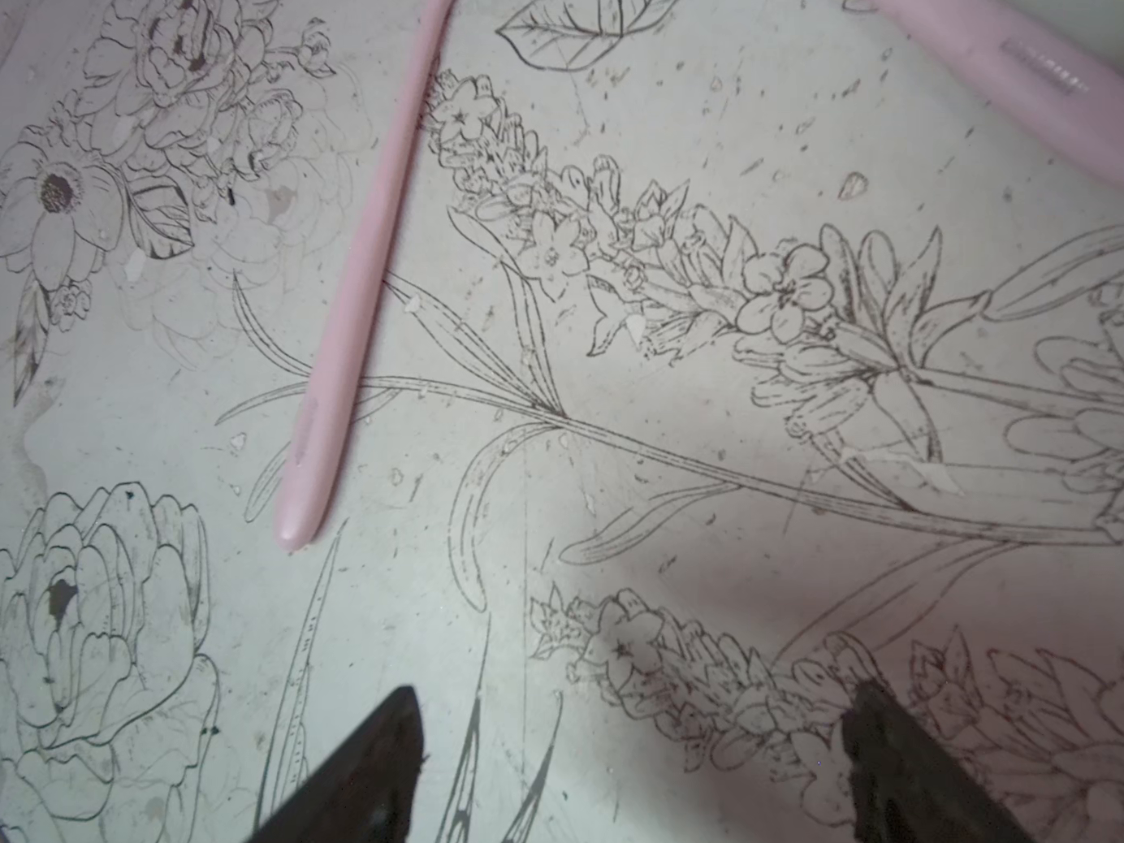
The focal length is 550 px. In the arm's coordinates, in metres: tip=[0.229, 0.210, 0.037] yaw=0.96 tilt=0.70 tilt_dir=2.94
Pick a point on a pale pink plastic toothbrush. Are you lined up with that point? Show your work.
Pale pink plastic toothbrush: at (1099, 120)
Spot straight below the gripper: (679, 673)
Offset right in the picture ≈ 0.088 m
Offset up in the picture ≈ 0.107 m
Picture right, in the arm's axes = (cos(yaw), sin(yaw)) = (cos(0.96), sin(0.96)) = (0.574, 0.819)
Picture up, in the arm's axes = (-sin(yaw), cos(yaw)) = (-0.819, 0.574)
Move = offset right × picture right + offset up × picture up = 0.088 × (0.574, 0.819) + 0.107 × (-0.819, 0.574) = (-0.037, 0.133) m
Goal = tip + move = (0.229, 0.210) + (-0.037, 0.133) = (0.192, 0.343) m
Length of the move = √((-0.037)² + 0.133²) = 0.138 m
Lined up (within 0.02 m)? 0.138 ≥ 0.02, so no
